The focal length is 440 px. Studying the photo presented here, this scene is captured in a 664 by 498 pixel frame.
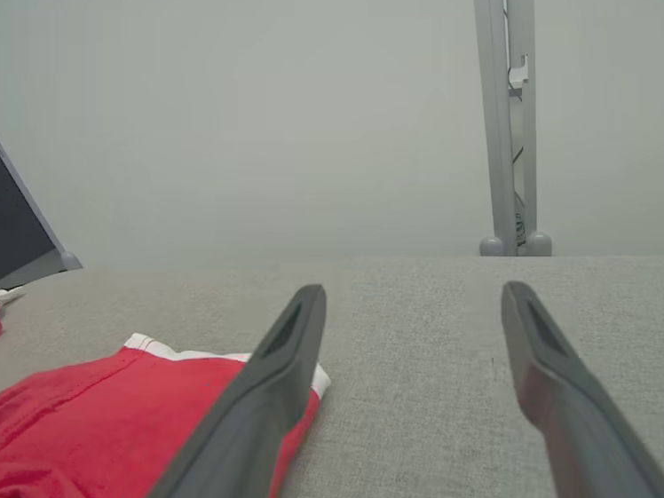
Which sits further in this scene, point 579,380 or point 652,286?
point 652,286

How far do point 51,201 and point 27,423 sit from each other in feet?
3.04

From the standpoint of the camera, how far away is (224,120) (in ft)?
2.53

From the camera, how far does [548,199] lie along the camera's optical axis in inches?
24.62

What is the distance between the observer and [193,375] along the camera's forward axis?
0.27 meters

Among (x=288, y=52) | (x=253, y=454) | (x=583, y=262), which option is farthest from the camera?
(x=288, y=52)

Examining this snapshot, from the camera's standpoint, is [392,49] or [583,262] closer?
[583,262]

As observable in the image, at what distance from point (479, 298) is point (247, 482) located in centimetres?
30.0

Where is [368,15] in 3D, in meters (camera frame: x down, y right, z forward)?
(-0.314, 0.050, 0.596)

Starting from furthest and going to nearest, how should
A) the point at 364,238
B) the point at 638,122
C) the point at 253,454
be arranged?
1. the point at 364,238
2. the point at 638,122
3. the point at 253,454

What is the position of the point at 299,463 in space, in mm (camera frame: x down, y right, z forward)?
(117, -18, 243)

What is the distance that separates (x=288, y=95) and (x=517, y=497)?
0.64 m

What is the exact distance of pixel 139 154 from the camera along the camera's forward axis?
0.88m

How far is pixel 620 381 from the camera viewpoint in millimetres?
228

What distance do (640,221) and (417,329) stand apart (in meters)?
0.48

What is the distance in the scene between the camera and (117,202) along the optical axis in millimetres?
969

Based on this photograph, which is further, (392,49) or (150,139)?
(150,139)

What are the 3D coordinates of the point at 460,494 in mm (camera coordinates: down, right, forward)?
(118, 61, 200)

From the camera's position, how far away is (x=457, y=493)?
20.1 cm

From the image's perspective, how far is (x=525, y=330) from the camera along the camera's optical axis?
8.6 centimetres

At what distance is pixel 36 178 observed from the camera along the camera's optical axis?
102.1 cm

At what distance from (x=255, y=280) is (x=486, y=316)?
0.25 m

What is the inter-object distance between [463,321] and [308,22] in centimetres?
50.7
